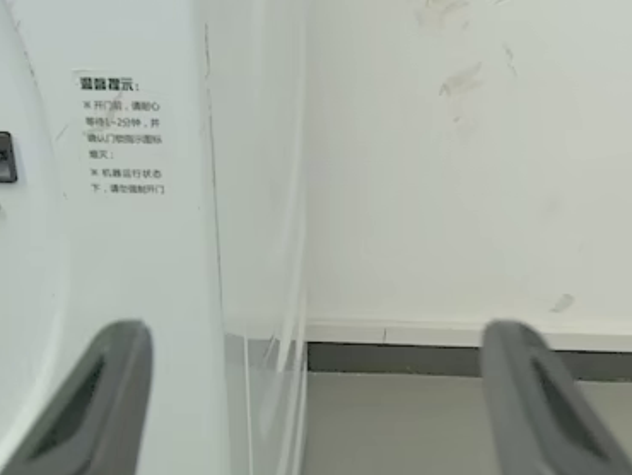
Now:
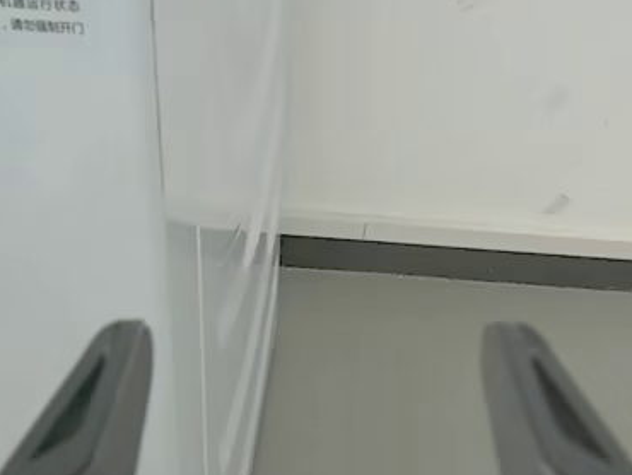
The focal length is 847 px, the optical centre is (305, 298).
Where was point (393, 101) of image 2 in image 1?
[405, 217]
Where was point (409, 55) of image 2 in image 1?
[416, 176]
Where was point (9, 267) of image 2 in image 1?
hidden
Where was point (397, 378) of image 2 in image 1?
[421, 471]
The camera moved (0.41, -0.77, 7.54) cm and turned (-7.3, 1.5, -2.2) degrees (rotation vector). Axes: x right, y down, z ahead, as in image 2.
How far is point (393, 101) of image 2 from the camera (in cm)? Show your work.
Same point in image 1: (405, 217)
Lens distortion: small
With the camera's turn undone = (405, 217) rotated by (7.3, -1.5, 2.2) degrees = (390, 110)
Shift in y = 110 - 101 = 9 px, too small to triangulate
Estimated depth ~ 88.6 cm
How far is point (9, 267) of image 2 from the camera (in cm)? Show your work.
Same point in image 1: hidden, so can't triangulate
Estimated depth ~ 30.1 cm
